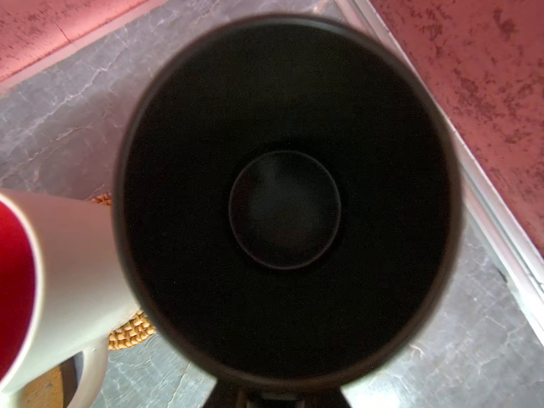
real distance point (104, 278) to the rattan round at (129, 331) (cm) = 7.5
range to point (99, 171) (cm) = 18.6
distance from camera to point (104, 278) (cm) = 11.4
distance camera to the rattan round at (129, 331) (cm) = 16.5
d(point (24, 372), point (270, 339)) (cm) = 9.8
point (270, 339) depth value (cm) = 6.7
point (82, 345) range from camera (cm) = 11.3
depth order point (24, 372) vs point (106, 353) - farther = point (106, 353)
